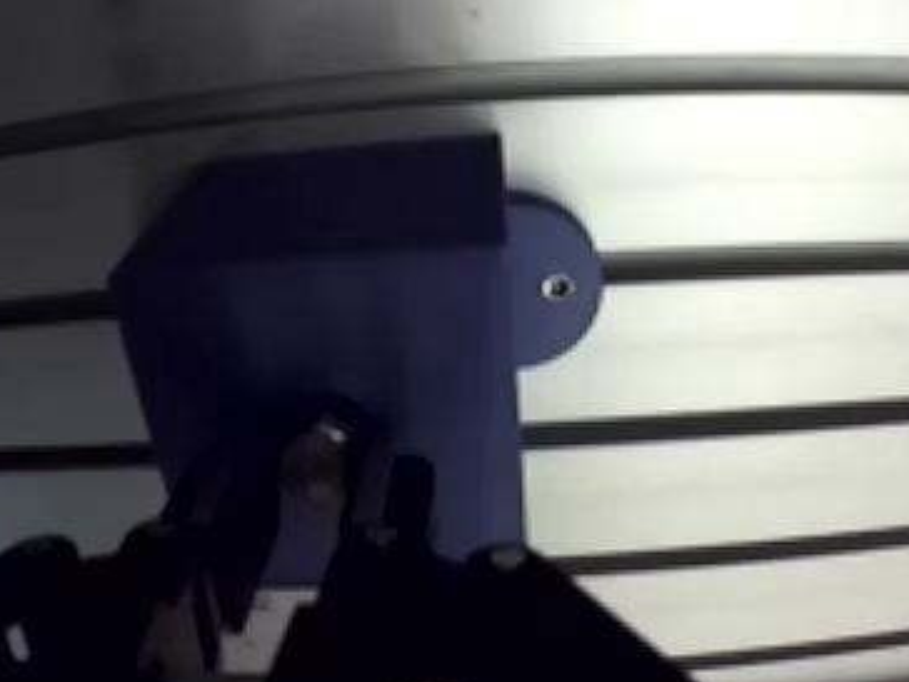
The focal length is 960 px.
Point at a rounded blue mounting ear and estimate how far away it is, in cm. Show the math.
Pixel: (553, 261)
Endpoints: (548, 200), (562, 352)
Size in pixels = √((562 − 548)² + (352 − 200)²) = 153 px
Actual size ≈ 3.9 cm
Distance = focal length × actual size / size in pixels = 960 × 3.9 / 153 = 24.5 cm
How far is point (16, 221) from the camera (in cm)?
23.3
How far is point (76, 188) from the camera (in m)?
0.23
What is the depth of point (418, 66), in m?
0.21
